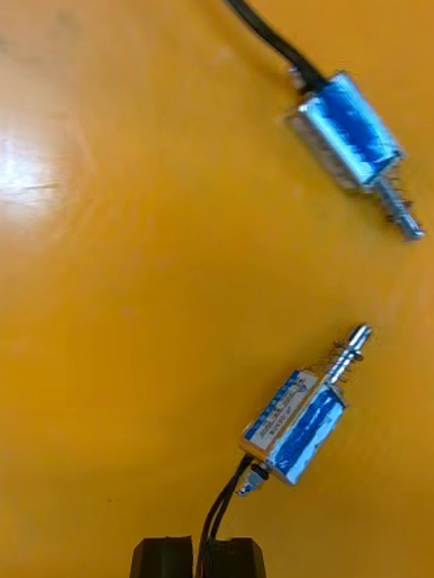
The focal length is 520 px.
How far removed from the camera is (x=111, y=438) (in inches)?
5.95

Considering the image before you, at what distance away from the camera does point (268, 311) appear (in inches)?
6.14

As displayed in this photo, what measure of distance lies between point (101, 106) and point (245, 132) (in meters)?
0.040

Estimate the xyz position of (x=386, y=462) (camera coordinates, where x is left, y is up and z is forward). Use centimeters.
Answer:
(-5.7, -5.8, 17.2)

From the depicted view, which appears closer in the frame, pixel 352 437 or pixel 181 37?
pixel 181 37

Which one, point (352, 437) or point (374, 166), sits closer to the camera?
point (374, 166)

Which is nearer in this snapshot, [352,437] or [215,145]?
[215,145]

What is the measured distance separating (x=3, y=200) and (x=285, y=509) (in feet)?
0.422

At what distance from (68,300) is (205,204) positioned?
47mm

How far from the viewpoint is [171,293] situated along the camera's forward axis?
0.489 ft

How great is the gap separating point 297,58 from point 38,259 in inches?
3.39

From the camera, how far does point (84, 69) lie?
0.137 m

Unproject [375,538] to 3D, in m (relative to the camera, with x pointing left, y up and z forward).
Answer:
(-0.055, -0.087, 0.175)

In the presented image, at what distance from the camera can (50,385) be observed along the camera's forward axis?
0.145 m

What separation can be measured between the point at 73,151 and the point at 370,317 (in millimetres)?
101

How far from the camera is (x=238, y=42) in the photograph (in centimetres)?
14.4

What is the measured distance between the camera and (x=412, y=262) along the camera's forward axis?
16.4 centimetres

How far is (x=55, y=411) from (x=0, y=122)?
81mm

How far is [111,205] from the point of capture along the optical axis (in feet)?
0.468

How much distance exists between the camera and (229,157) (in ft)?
0.484

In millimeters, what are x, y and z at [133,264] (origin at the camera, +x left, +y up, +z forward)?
(24, 7, 146)
